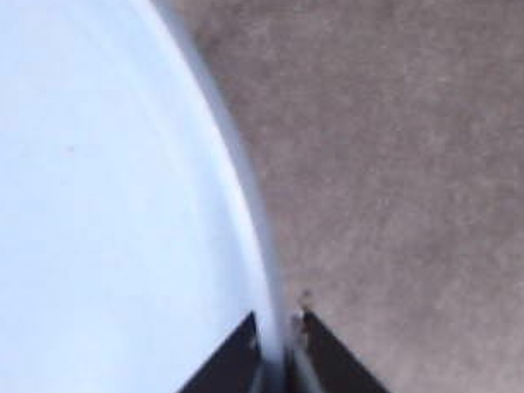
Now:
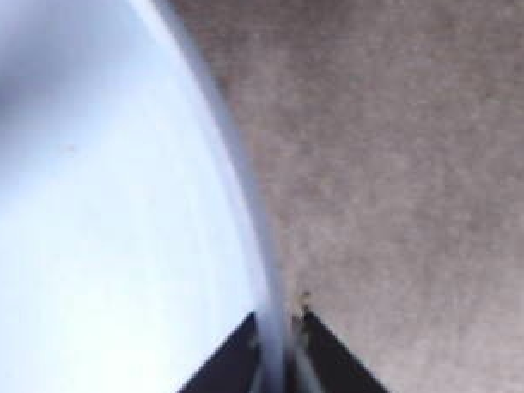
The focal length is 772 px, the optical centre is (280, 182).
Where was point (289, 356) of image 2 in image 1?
on the gripper
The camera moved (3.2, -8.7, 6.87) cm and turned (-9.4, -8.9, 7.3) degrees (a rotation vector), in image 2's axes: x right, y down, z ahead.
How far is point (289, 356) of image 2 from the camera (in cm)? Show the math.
In image 1: it moves with the camera, so can't triangulate
Estimated depth ≈ 11.5 cm
